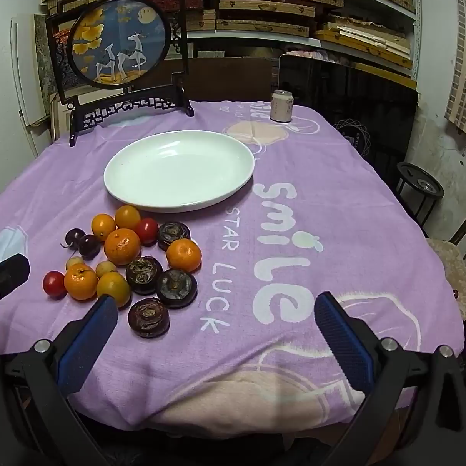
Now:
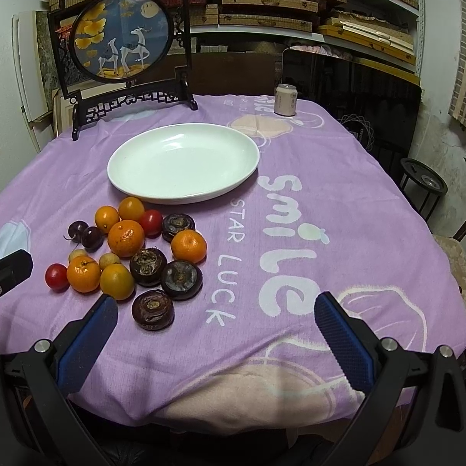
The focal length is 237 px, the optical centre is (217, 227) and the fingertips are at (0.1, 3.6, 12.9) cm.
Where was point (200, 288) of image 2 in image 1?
[195, 296]
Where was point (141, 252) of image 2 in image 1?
[137, 260]
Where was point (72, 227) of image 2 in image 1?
[69, 235]
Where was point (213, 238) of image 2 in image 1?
[208, 245]
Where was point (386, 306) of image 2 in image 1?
[380, 313]
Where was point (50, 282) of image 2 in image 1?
[47, 289]
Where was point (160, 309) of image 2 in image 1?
[155, 317]
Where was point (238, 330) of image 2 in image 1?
[232, 337]
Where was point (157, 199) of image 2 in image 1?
[153, 208]
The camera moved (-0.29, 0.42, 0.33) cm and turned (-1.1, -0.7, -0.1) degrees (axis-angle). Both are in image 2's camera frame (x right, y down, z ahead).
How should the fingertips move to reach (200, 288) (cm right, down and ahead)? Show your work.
In image 1: (195, 296)
Lens distortion: small
Without the rotation = (195, 296) rotated by (1.1, 0.7, 0.1) degrees = (198, 291)
Disparity in y = 291 - 288 = 3 px, too small to triangulate
Depth ≈ 23.8 cm
Right of the camera = (x - centre x) × depth / focal length = (200 - 217) × 23.8 / 237 = -1.7 cm
Down from the camera = (y - centre y) × depth / focal length = (288 - 227) × 23.8 / 237 = 6.1 cm
From the fingertips = (right, down, depth) - fingertips = (-1.7, 6.1, 23.8) - (0.1, 3.6, 12.9) = (-1.8, 2.5, 10.9) cm
Between the fingers? no
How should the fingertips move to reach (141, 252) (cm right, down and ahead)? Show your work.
In image 1: (137, 260)
Lens distortion: small
Without the rotation = (137, 260) rotated by (1.1, 0.7, 0.1) degrees = (140, 255)
Disparity in y = 255 - 252 = 3 px, too small to triangulate
Depth ≈ 24.1 cm
Right of the camera ≈ -8.1 cm
Down from the camera ≈ 2.6 cm
From the fingertips = (right, down, depth) - fingertips = (-8.1, 2.6, 24.1) - (0.1, 3.6, 12.9) = (-8.2, -1.0, 11.2) cm
Between the fingers? no
